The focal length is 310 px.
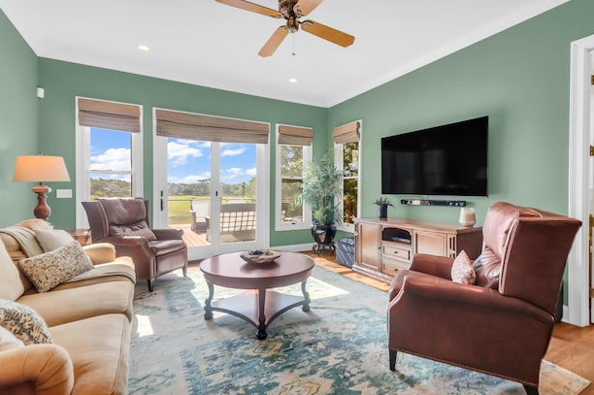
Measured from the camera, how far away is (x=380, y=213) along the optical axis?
163 inches

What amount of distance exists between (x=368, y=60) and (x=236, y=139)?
2.31 m

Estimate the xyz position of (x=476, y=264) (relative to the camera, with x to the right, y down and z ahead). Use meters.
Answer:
(1.17, 0.44, 2.01)

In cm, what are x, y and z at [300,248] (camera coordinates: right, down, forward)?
(7, 94, 568)

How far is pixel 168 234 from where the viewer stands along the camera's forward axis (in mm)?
3909

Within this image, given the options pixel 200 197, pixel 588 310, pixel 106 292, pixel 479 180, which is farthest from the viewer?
pixel 200 197

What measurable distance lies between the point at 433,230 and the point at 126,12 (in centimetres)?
361

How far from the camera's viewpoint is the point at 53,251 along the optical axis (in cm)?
220

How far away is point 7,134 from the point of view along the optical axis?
2992mm

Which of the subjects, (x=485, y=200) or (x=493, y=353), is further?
(x=485, y=200)

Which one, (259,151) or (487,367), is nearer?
(487,367)

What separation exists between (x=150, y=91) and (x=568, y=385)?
5131mm

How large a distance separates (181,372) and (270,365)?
534 mm

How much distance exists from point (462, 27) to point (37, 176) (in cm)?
433

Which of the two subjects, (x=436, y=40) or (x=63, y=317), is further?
(x=436, y=40)

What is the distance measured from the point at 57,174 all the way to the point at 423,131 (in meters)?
3.93

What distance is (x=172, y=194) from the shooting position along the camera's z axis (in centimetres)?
465

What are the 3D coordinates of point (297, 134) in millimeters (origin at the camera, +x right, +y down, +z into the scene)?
(12, -1125, 5519)

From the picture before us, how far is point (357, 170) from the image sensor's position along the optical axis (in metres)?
5.16

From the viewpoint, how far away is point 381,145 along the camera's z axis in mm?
4375

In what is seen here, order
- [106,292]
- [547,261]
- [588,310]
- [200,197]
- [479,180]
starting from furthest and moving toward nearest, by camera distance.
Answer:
1. [200,197]
2. [479,180]
3. [588,310]
4. [106,292]
5. [547,261]

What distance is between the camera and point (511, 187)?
300cm

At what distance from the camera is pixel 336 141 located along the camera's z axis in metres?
5.55
